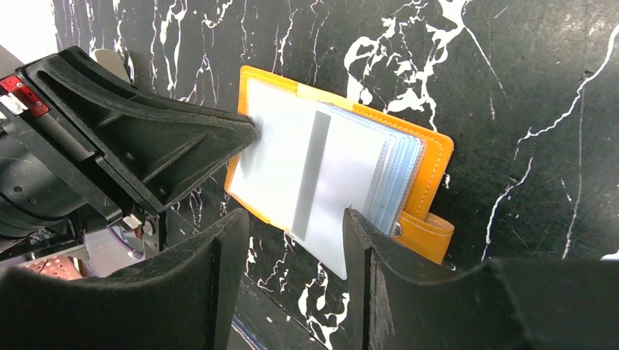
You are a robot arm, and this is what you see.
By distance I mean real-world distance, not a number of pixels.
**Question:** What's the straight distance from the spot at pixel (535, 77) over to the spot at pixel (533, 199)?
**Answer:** 5 centimeters.

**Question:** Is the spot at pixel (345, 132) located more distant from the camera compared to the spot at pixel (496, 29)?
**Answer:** Yes.

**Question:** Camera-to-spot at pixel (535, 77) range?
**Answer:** 12 centimeters.

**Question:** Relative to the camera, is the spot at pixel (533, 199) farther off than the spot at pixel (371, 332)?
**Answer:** Yes.

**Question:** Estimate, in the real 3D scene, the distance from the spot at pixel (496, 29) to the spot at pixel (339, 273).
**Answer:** 15 centimeters.

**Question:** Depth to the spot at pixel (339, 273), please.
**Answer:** 19 centimeters.

